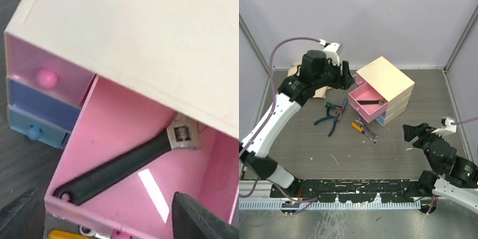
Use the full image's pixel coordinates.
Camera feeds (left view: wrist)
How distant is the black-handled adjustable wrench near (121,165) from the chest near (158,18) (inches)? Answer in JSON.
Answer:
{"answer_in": 5.4}
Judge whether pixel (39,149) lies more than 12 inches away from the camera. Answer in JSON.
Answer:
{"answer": true}
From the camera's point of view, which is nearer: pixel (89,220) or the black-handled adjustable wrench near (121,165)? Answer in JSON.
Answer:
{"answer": "pixel (89,220)"}
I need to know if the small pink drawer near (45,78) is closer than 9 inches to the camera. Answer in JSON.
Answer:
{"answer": false}
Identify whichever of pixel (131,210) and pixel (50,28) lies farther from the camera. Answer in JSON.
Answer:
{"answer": "pixel (131,210)"}
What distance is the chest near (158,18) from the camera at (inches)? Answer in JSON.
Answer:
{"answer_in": 12.9}
